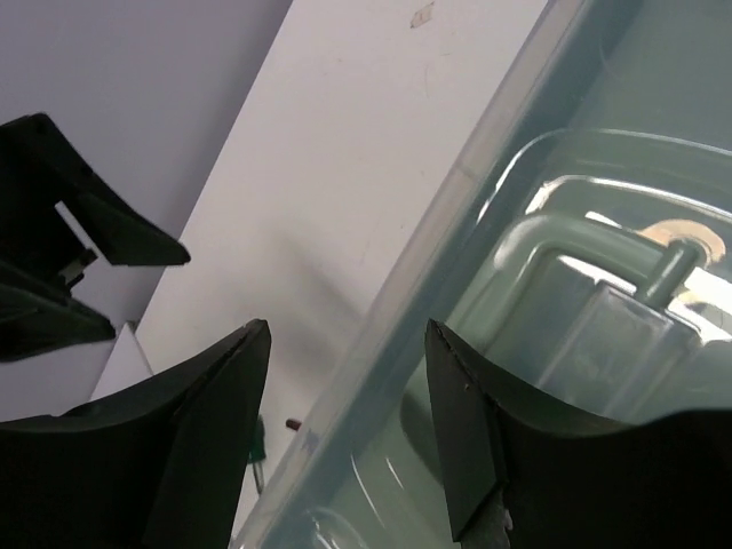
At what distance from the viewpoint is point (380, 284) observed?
0.472 m

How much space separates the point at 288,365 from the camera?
54.1 centimetres

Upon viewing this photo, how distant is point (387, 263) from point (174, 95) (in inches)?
17.95

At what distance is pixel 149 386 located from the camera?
8.9 cm

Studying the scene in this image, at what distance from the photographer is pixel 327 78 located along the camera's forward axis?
582 millimetres

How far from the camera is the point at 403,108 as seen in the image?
0.492 meters

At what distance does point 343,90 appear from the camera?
21.97 inches

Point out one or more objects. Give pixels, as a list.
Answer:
- handle (606, 247)

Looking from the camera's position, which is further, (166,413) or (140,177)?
(140,177)

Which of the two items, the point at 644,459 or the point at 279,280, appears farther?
the point at 279,280

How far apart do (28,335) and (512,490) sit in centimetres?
25.9

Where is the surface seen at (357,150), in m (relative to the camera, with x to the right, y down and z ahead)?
(-0.010, -0.153, 0.525)

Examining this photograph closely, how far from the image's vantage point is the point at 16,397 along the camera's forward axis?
30.83 inches

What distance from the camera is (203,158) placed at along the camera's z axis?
75.2 cm

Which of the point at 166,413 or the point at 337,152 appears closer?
the point at 166,413

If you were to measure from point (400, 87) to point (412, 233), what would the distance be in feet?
0.568

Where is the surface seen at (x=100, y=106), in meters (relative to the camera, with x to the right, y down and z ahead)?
(-0.374, -0.245, 0.623)

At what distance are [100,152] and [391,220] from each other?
1.547ft
